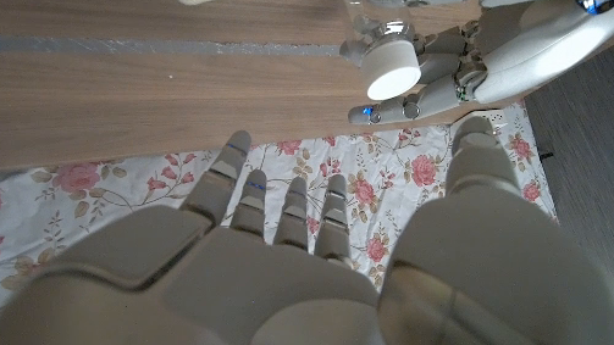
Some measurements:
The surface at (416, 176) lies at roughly 713 millimeters from the camera.
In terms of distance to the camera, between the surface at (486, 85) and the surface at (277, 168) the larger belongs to the surface at (277, 168).
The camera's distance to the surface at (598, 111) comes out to 1386 millimeters.
